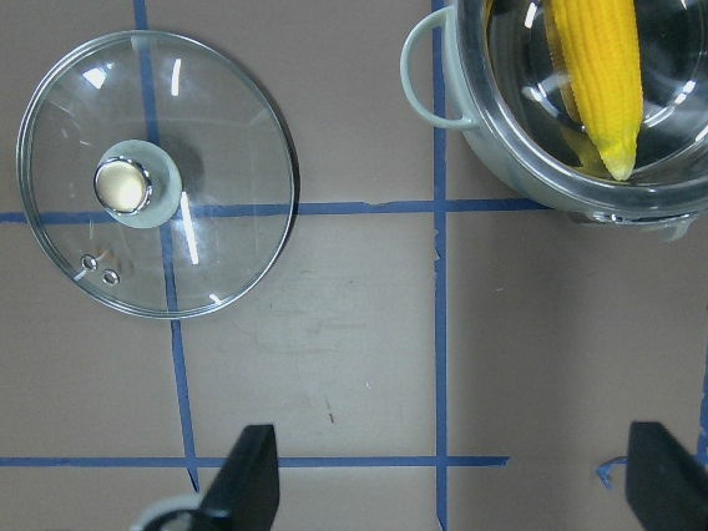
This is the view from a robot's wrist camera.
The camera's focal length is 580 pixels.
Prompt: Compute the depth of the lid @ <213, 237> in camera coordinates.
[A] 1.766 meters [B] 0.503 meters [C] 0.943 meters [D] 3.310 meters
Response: B

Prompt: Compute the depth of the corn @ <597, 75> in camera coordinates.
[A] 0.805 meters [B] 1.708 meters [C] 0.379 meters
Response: C

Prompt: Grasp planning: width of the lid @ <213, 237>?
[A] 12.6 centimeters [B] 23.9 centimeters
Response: B

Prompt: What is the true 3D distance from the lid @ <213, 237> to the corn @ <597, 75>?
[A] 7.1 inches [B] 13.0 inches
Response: B

